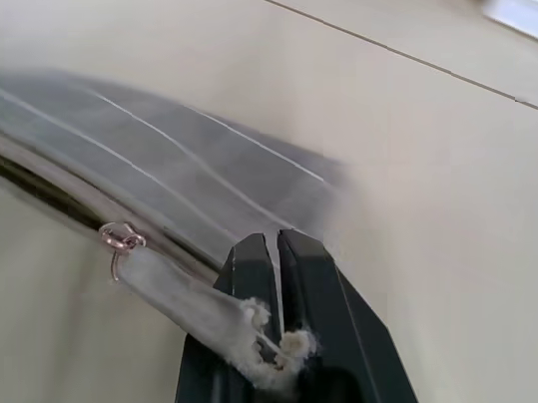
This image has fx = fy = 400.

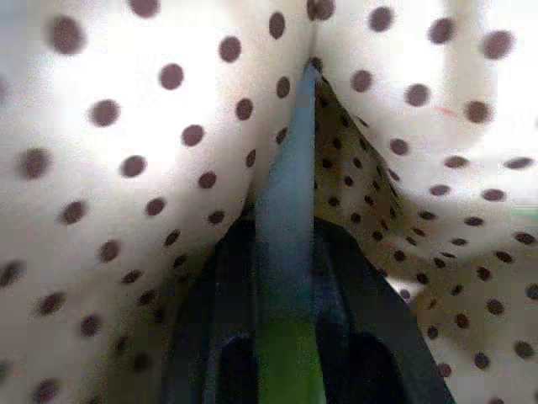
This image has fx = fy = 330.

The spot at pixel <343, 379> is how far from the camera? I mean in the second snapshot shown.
6.5 cm.

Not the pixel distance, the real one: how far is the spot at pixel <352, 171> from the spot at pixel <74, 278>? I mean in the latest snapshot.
8.3 cm.

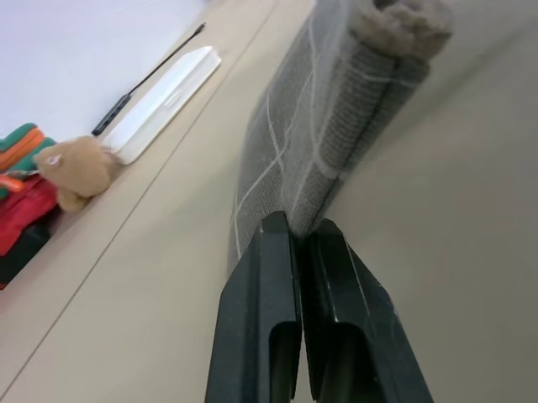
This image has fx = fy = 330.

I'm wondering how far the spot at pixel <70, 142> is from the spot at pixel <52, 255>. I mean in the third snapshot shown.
12.7 cm.

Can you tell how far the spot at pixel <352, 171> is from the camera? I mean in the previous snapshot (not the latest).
10.8 cm.

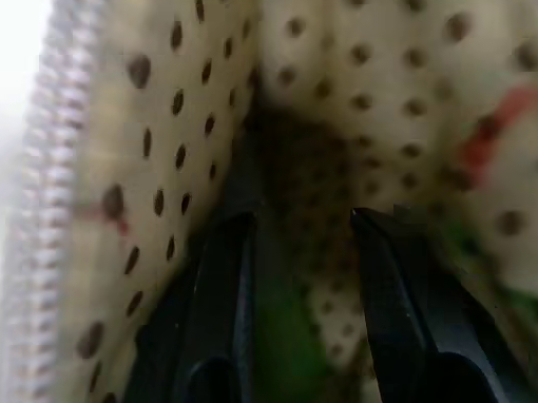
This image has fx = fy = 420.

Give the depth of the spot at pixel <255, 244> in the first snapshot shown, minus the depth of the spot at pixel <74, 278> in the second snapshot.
2.3 cm.

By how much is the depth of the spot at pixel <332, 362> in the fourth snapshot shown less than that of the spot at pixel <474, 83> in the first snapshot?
13.5 cm.

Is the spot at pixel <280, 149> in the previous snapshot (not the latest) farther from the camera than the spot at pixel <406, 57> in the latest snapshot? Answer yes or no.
Yes.

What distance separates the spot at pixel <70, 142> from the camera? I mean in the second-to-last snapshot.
37.3 cm.

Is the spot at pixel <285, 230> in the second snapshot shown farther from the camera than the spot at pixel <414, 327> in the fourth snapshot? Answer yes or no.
Yes.

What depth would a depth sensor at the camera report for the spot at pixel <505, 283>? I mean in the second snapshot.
8.1 cm.

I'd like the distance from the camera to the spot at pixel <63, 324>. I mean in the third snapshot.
24.4 cm.

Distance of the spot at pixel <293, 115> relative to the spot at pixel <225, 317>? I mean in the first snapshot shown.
18.2 cm.

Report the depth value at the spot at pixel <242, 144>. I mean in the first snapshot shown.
19.0 cm.

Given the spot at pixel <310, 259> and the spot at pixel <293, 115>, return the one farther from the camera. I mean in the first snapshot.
The spot at pixel <293, 115>.

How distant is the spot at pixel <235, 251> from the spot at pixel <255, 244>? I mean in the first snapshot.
0.6 cm.

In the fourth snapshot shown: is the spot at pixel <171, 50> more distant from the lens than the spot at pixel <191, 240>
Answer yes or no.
No.

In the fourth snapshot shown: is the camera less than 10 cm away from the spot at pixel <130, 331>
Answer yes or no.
Yes.

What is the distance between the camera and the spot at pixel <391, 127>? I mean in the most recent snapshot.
8.0 cm.

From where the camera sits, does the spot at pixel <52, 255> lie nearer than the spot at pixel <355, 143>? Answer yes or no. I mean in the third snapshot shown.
No.

